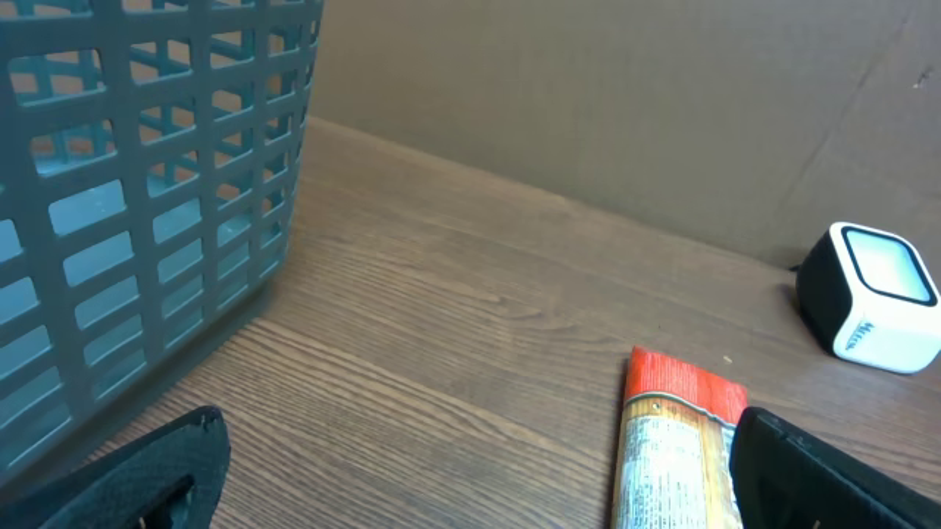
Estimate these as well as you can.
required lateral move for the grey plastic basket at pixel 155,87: left
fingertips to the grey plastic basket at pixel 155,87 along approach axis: 0.110 meters
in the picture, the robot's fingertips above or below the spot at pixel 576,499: above
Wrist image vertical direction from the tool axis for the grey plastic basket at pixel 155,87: up
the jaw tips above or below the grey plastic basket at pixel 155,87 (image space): below
